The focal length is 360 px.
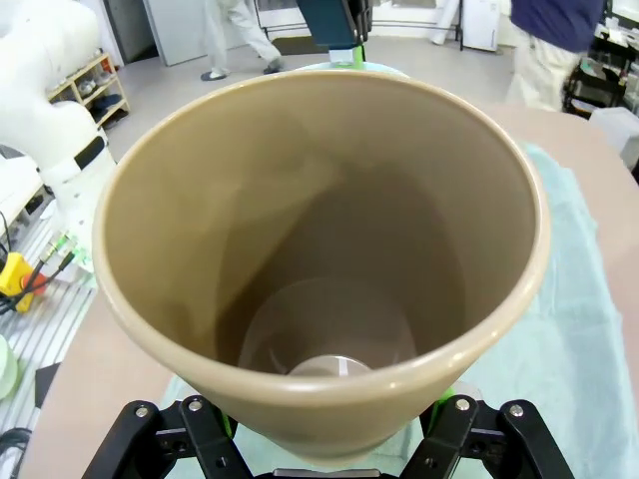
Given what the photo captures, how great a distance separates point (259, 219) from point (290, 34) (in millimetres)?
3931

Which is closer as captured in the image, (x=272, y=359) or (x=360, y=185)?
(x=360, y=185)

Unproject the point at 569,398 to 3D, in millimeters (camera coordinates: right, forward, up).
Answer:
(167, 191, -103)

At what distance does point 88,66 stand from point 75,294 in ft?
8.82

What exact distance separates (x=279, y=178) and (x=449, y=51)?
3506 mm

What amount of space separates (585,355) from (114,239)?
27.9 centimetres

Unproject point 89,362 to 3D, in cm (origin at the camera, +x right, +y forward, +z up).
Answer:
(-20.2, 25.5, -9.9)

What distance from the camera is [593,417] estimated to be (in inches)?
6.80

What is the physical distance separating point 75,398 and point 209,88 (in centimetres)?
303.0

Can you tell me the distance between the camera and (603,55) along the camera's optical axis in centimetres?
161.1

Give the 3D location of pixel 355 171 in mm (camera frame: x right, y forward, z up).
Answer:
(11, 118, 25)

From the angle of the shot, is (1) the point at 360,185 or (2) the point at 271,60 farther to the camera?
(2) the point at 271,60

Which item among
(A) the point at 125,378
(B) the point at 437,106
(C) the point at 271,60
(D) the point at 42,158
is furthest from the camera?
(C) the point at 271,60

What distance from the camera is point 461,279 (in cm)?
10.3

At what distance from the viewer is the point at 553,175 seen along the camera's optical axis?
1.041 feet

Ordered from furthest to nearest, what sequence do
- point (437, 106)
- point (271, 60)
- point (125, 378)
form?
point (271, 60) > point (125, 378) > point (437, 106)

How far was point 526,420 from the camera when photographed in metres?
0.08

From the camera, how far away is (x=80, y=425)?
0.711 ft

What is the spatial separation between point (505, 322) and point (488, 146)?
0.165ft

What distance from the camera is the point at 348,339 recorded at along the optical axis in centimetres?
15.9

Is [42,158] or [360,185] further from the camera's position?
[42,158]

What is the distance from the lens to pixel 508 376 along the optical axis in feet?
0.70

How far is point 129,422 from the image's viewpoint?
0.08 metres
